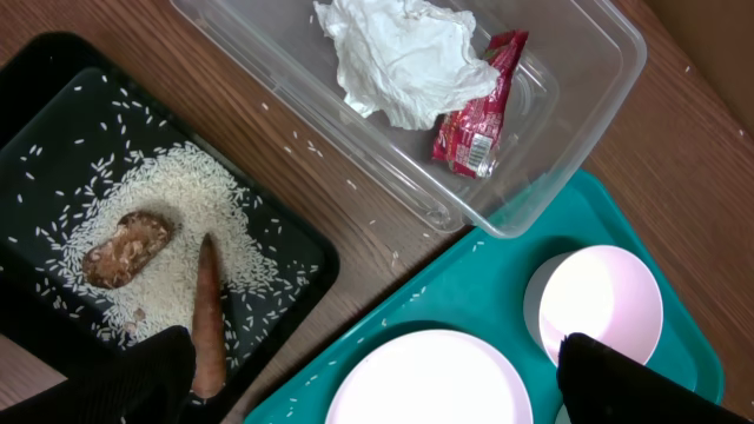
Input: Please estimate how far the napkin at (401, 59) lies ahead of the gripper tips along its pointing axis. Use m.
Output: 0.252 meters.
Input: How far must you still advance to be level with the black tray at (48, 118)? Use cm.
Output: 22.2 centimeters.
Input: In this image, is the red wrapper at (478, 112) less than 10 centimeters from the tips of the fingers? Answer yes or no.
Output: No.
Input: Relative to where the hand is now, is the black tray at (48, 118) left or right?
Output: Left.
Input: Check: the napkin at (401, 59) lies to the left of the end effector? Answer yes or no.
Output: No.
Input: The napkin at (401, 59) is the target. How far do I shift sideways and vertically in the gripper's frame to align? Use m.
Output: Right 0.018 meters, then up 0.049 meters.
